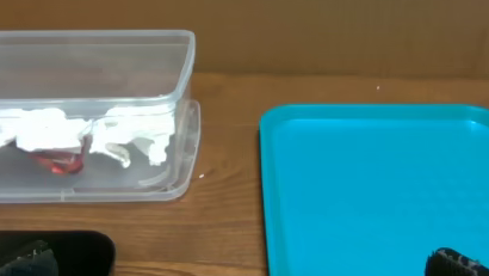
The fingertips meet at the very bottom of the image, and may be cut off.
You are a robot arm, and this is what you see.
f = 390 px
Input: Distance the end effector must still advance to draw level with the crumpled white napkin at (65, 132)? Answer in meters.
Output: approximately 0.216 m
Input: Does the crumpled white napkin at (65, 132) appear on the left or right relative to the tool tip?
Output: left
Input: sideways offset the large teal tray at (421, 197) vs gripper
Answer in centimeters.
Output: right 16.8 cm
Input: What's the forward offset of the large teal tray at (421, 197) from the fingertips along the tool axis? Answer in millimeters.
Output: approximately 229 mm
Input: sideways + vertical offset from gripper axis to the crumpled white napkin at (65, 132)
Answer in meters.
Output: left 0.149 m and down 0.073 m
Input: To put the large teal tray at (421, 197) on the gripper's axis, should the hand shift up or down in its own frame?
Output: down
